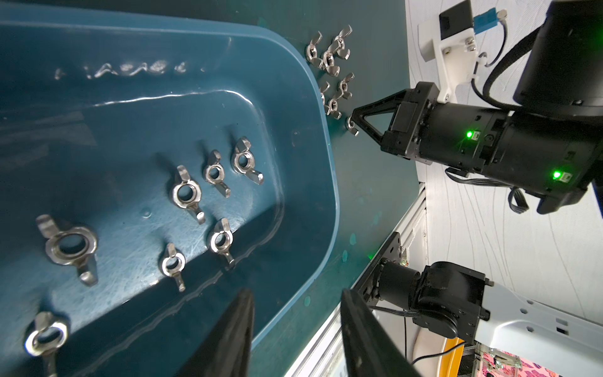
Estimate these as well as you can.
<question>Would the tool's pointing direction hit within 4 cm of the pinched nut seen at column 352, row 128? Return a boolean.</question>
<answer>false</answer>
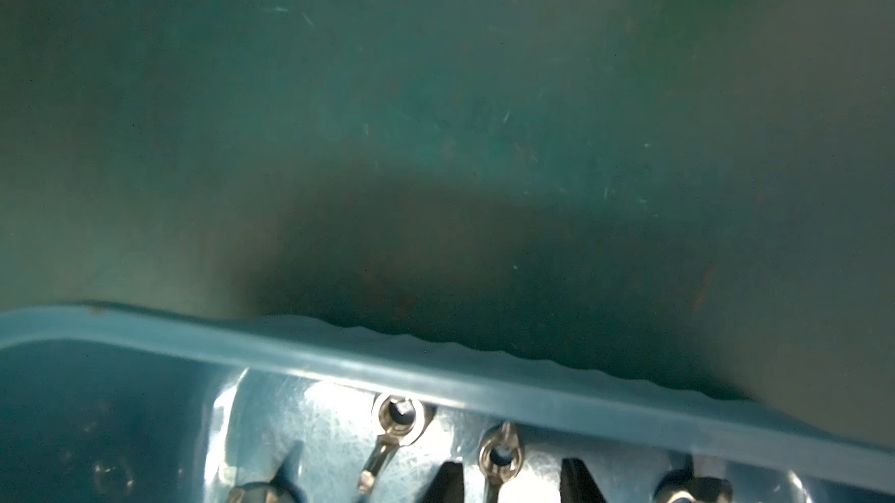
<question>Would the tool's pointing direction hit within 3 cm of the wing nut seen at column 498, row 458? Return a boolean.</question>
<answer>true</answer>
